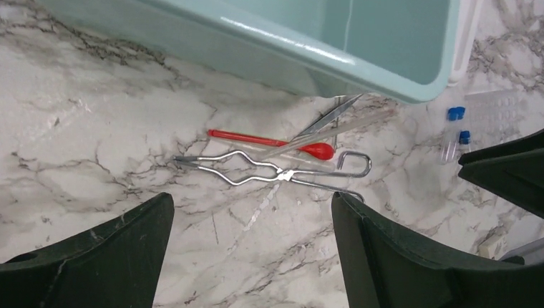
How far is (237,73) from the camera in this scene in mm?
286

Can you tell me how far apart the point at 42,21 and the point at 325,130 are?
270 mm

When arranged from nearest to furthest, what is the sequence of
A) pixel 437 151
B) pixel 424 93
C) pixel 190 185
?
pixel 424 93
pixel 190 185
pixel 437 151

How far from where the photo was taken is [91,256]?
0.248ft

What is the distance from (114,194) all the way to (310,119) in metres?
0.206

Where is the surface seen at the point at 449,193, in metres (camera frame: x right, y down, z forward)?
(0.260, 0.057, 0.454)

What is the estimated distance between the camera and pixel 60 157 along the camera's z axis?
0.235 metres

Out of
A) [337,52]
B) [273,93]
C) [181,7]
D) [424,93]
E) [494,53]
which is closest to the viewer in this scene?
[181,7]

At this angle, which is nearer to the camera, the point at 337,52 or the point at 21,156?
the point at 337,52

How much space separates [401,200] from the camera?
40.7 centimetres

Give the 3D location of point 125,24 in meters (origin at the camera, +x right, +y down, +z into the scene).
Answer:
(-0.100, -0.088, 0.211)

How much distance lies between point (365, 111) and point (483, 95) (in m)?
0.247

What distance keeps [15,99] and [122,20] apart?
0.103 m

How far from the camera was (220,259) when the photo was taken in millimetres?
295

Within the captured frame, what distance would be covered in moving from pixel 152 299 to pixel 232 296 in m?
0.204

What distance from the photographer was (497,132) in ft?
1.672

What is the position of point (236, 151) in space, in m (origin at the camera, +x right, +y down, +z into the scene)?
(-0.034, -0.002, 0.298)

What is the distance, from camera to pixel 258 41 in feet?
0.516

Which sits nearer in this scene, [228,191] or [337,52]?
[337,52]

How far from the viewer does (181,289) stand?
0.911 feet

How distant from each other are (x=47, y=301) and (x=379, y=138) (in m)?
0.376

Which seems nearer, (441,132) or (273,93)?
(273,93)

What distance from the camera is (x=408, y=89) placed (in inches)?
7.90
